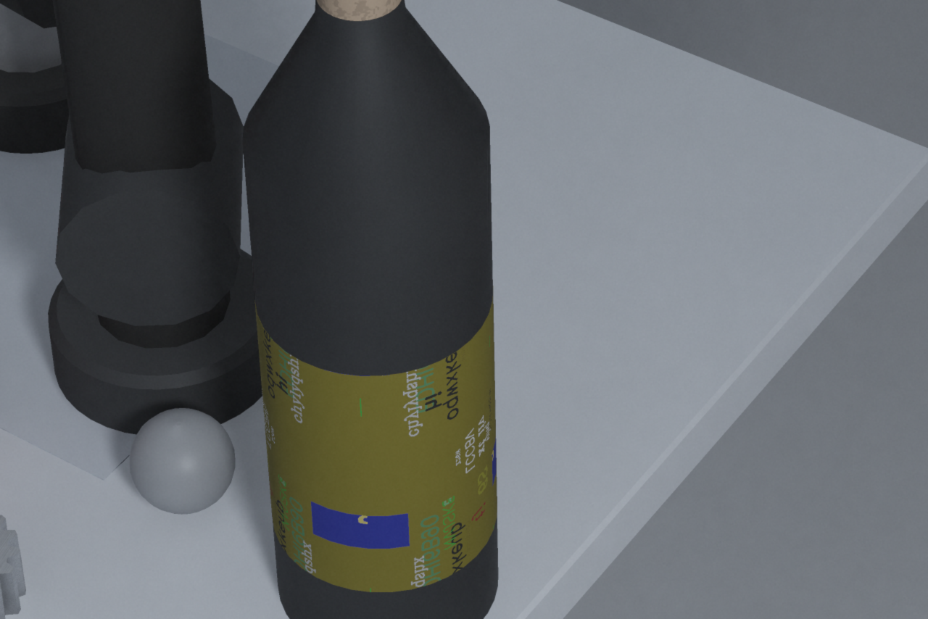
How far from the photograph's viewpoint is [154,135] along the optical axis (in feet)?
4.683

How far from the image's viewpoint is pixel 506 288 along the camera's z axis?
1.579 m

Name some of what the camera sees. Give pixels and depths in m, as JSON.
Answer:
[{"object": "ball", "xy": [182, 461], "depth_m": 1.455}]

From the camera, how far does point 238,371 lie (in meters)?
1.504

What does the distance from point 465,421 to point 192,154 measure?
0.571 feet

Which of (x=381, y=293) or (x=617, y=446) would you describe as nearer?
(x=381, y=293)

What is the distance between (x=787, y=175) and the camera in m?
1.630

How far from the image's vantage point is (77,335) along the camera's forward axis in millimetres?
1511

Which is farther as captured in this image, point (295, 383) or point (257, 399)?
point (257, 399)

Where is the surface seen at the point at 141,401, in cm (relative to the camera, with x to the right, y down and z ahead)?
(-13.2, 3.8, 149.7)

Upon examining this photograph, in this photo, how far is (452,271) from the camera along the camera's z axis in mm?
1299

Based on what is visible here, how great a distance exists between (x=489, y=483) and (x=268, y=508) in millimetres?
126

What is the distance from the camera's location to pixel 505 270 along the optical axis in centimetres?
158.8

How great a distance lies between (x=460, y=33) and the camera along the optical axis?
1.708 m

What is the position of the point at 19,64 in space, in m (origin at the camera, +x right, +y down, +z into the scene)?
(-0.198, -0.110, 1.634)

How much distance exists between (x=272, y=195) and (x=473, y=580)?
0.698ft

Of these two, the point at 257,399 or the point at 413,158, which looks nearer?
the point at 413,158

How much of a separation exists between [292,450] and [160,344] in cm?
15.8
